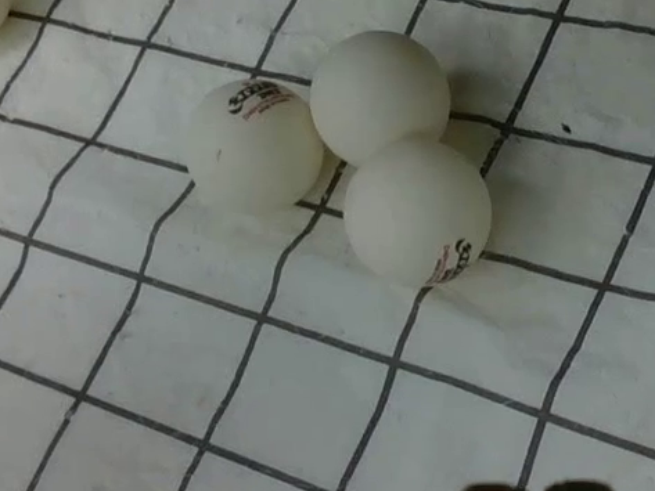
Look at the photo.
distance from camera to the point at 64,282 (metres):
0.41
distance camera to the point at 133,71 (metres):
0.44
the point at 64,282 → the point at 133,71 length (metres):
0.08
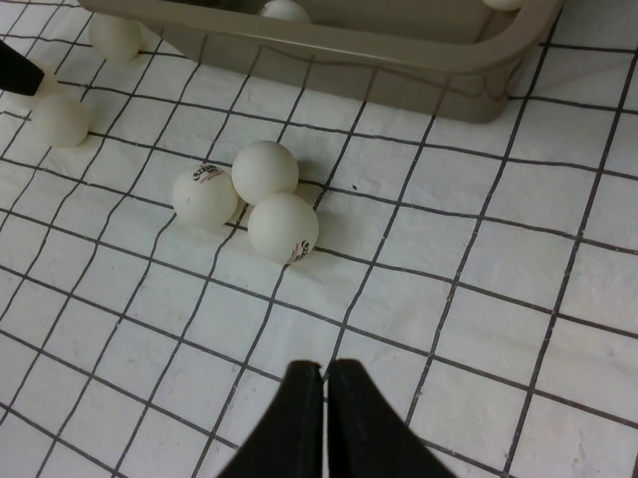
distance from camera to the point at 478,36 (metres):
0.38
distance camera to the point at 186,275 (metres):
0.37
the point at 186,275 → the point at 305,284 length (metres):
0.08
